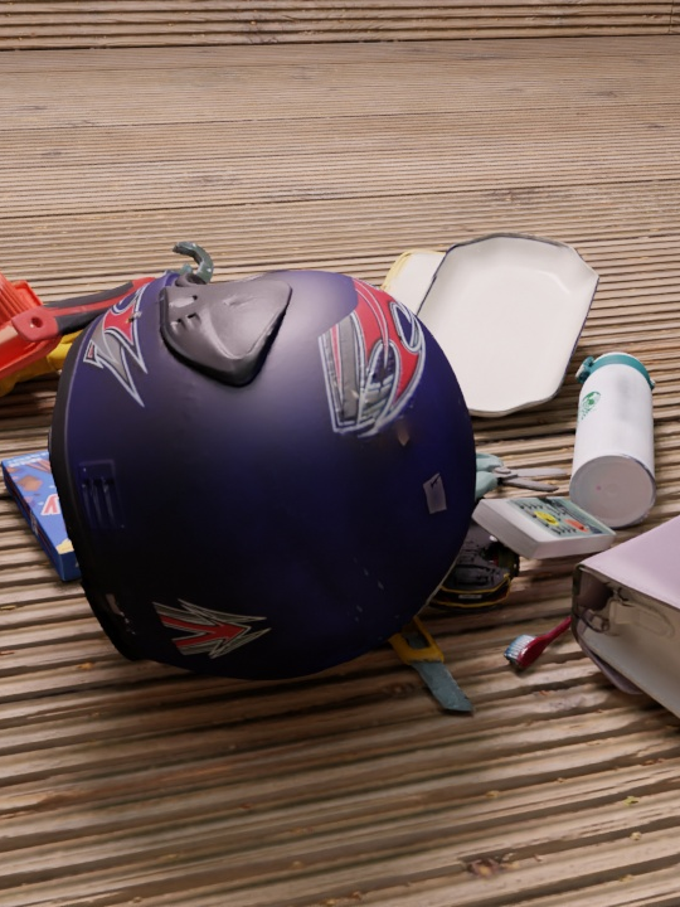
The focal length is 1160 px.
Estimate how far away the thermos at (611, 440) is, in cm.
98.9
